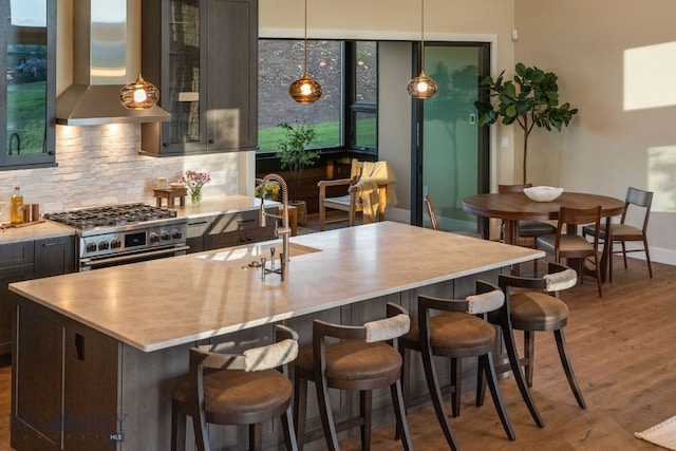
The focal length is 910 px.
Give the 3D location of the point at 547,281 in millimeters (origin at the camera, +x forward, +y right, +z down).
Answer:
(5273, 1216, 325)

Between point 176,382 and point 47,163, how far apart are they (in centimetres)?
303

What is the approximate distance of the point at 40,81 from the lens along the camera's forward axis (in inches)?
258

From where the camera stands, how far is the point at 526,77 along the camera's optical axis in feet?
33.0

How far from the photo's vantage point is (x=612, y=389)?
5.96m

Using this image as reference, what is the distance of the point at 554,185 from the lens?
10.7m

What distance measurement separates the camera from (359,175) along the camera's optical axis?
38.1ft

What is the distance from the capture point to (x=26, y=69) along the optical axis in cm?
646

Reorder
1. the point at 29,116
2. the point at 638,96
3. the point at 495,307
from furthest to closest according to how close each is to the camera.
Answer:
1. the point at 638,96
2. the point at 29,116
3. the point at 495,307

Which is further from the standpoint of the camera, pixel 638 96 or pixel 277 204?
pixel 638 96

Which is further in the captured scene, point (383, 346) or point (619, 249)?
point (619, 249)

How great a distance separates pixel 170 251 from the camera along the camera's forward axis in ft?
22.9

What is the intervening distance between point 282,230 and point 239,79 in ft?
9.66

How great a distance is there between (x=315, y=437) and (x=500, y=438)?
44.8 inches

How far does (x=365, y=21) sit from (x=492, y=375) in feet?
17.2

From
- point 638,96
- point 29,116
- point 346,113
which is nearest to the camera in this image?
point 29,116

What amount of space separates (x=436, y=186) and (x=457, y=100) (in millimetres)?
1034

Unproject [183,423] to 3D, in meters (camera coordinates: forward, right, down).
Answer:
(4.23, -0.72, 0.92)

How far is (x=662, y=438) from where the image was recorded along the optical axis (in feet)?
16.9

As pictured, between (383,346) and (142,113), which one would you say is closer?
(383,346)

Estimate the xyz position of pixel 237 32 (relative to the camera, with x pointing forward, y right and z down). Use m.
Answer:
(7.64, -0.85, -1.62)

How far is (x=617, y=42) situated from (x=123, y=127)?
5463mm

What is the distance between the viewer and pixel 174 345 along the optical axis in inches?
162
